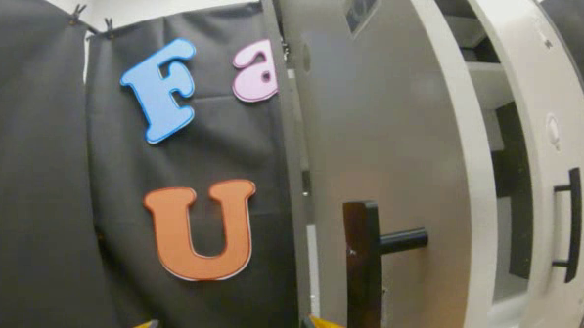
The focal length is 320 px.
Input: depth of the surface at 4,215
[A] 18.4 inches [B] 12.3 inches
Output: [A]
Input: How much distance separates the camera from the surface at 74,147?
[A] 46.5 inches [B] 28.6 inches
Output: [B]
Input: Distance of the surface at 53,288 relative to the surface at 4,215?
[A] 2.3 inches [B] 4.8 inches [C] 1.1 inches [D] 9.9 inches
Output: [D]
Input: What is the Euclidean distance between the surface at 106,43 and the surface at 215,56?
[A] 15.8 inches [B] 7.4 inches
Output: [A]
